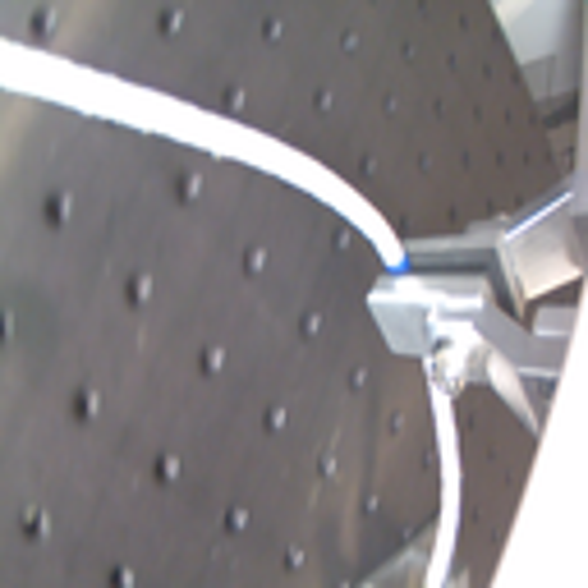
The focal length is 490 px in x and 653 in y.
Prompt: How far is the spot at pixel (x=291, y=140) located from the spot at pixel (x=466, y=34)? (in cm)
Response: 12.0 centimeters

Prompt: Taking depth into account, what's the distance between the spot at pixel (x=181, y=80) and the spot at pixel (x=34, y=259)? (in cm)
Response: 5.1 centimeters

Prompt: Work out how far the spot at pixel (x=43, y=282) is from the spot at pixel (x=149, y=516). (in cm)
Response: 4.9 centimeters

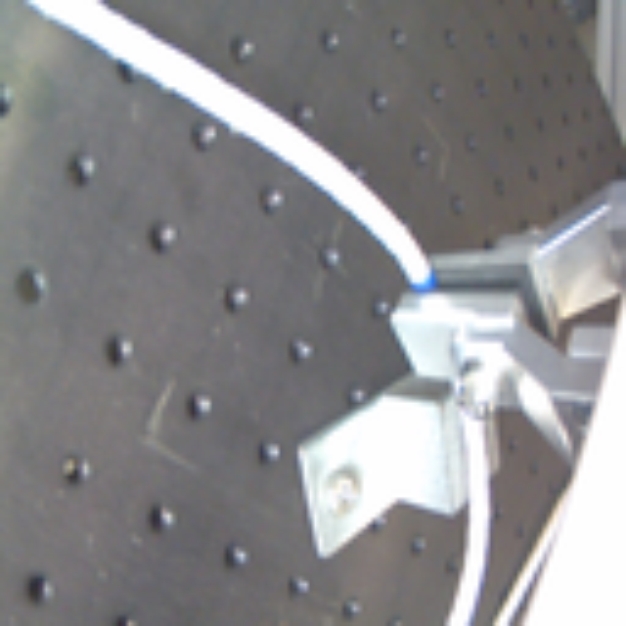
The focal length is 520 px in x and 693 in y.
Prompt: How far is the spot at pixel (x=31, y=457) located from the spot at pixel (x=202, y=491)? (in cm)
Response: 4.5 centimeters

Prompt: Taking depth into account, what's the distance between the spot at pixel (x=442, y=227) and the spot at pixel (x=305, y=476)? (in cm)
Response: 9.0 centimeters

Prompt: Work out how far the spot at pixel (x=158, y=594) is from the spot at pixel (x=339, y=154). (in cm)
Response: 11.1 centimeters

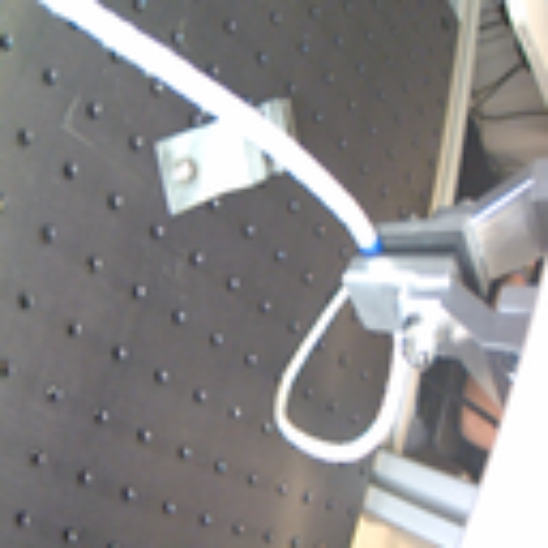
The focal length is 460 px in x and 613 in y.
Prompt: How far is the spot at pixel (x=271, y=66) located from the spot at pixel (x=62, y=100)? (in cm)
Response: 12.3 centimeters

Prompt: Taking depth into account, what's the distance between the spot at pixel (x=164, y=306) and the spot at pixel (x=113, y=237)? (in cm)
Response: 3.7 centimeters

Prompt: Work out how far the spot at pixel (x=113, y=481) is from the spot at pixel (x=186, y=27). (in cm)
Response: 17.8 centimeters

